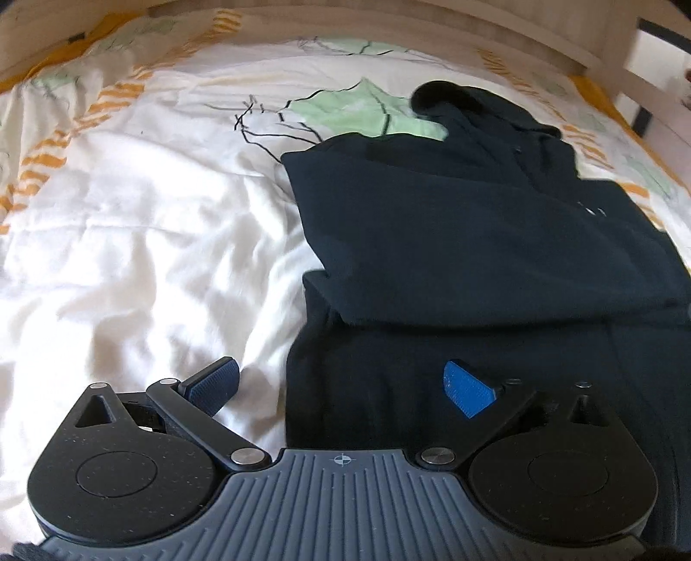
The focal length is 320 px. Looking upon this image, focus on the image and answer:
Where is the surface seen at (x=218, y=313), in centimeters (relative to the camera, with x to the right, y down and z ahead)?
(-6.1, 1.3, 15.3)

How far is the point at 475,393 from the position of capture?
0.330ft

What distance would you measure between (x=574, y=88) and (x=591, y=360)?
3.698ft

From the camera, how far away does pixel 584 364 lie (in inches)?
5.81

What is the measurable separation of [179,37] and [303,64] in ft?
1.71

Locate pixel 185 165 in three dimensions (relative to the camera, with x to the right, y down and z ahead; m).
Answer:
(-0.123, -0.098, 0.221)

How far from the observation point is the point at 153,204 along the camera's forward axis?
0.20m

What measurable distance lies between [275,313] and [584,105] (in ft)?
3.59

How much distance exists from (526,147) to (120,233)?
0.40 metres

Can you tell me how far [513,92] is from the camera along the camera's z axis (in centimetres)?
47.2

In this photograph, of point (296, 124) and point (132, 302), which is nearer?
point (132, 302)

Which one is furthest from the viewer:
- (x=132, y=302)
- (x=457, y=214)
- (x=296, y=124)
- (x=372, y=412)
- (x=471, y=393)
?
(x=296, y=124)

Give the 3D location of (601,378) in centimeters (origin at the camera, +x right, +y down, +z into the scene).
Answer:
(15.7, 5.5, 14.0)

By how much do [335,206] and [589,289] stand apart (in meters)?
0.17

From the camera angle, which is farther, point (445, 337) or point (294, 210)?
point (294, 210)

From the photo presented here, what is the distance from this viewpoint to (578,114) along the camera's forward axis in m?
0.58

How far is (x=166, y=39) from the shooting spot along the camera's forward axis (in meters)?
0.55

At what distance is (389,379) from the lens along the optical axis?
0.443 ft

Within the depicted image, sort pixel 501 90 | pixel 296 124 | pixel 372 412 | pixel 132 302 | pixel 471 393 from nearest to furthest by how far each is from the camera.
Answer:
pixel 471 393 < pixel 372 412 < pixel 132 302 < pixel 296 124 < pixel 501 90

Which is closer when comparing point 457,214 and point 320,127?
point 457,214

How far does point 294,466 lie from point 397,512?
0.02m

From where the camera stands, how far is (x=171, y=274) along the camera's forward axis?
0.17 metres

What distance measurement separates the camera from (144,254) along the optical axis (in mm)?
171
